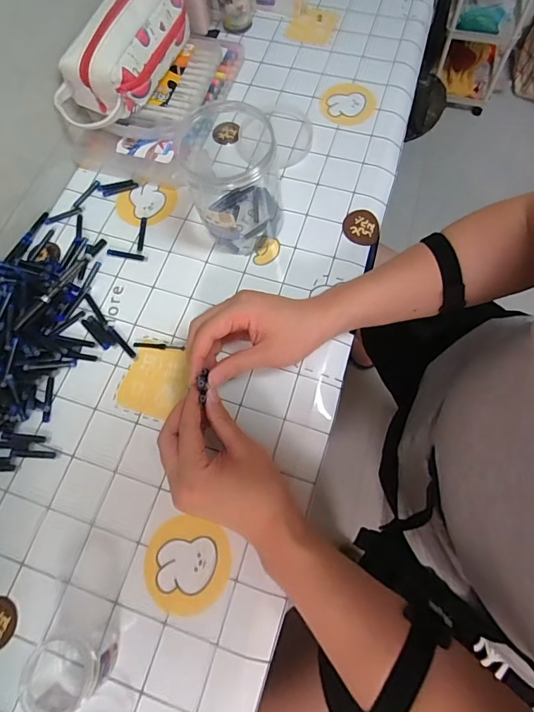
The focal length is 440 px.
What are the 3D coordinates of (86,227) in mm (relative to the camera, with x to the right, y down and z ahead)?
(-232, -171, 554)

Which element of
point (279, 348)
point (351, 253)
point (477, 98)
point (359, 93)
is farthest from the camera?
point (477, 98)

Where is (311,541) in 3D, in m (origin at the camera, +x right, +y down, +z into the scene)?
(0.038, 0.142, 0.392)

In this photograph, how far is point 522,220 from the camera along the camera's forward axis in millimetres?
393

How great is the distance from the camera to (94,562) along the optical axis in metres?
0.462

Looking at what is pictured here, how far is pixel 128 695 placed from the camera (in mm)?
433

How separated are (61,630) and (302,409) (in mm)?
280

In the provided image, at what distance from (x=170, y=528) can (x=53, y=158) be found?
1.524ft

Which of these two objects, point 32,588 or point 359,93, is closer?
point 32,588

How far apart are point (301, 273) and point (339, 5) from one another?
50.5 cm

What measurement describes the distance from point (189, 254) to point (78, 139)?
22.4cm

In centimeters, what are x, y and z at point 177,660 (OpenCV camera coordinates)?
(-7.3, 24.6, 43.6)

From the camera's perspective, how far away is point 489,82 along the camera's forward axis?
142.8cm

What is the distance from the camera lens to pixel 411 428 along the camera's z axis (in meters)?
0.530

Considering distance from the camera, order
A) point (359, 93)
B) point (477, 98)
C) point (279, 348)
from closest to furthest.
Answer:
1. point (279, 348)
2. point (359, 93)
3. point (477, 98)

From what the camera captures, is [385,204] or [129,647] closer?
[129,647]

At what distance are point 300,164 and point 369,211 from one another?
11.6 centimetres

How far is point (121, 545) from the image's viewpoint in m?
0.464

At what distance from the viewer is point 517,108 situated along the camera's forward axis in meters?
1.443

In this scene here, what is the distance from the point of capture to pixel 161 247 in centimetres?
53.8

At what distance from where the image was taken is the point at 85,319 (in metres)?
0.519

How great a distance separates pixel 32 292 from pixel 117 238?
114mm

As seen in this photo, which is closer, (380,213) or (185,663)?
(185,663)
